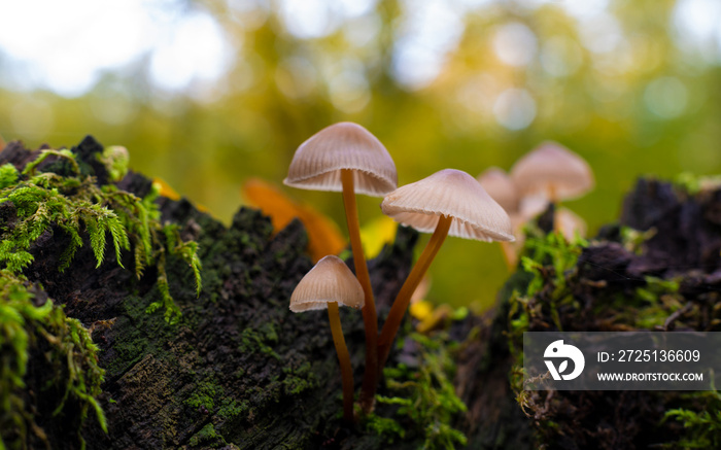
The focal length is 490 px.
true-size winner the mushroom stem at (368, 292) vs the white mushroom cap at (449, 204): the mushroom stem
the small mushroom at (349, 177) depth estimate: 10.5 centimetres
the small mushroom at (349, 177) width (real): 2.2 centimetres
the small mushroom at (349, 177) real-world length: 5.8 centimetres
